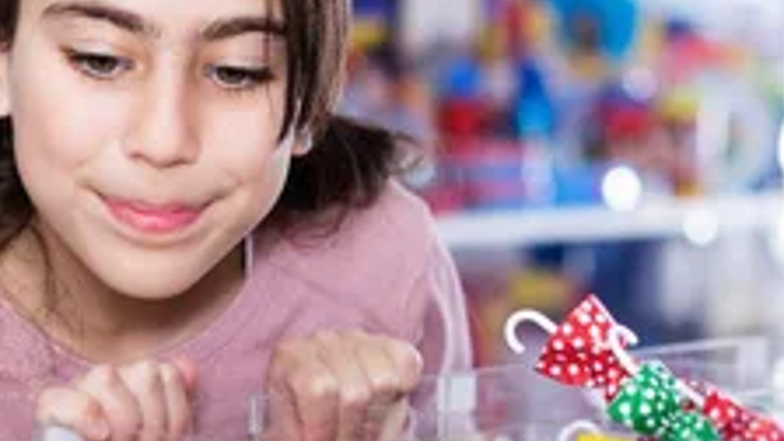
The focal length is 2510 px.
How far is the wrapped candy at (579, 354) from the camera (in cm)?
152.8
